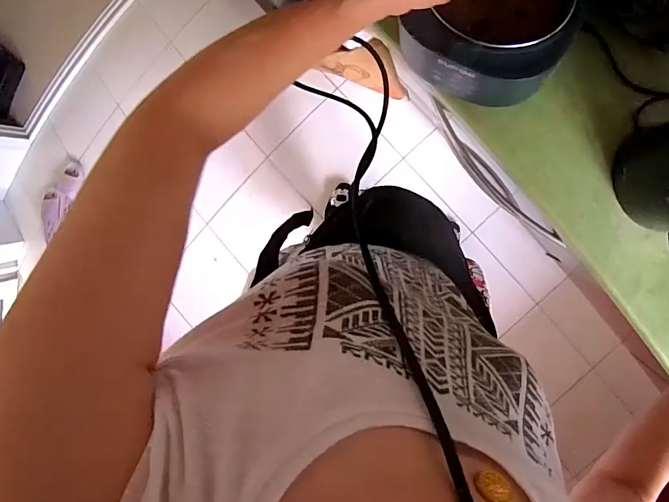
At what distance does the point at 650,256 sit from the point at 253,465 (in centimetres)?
61.8

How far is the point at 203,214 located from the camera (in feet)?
4.710

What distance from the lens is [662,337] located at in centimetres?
55.1

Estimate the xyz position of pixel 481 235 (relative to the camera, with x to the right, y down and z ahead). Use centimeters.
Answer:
(42.9, -4.6, 129.2)

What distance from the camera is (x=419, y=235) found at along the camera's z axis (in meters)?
0.509

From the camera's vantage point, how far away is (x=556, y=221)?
57.5 cm

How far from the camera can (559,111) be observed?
1.835ft

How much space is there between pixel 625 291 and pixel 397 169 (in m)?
0.816

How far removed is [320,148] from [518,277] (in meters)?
0.706

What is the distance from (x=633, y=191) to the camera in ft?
1.713

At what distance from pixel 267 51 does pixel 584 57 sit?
47.5cm

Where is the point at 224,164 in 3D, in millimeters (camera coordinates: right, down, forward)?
(-337, -254, 1335)

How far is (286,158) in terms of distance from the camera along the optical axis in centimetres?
138.1

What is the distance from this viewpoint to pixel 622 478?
33.6cm

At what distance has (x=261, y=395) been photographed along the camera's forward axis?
18.6 cm

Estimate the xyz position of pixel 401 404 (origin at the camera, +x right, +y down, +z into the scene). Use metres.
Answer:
(0.030, 0.073, 0.207)
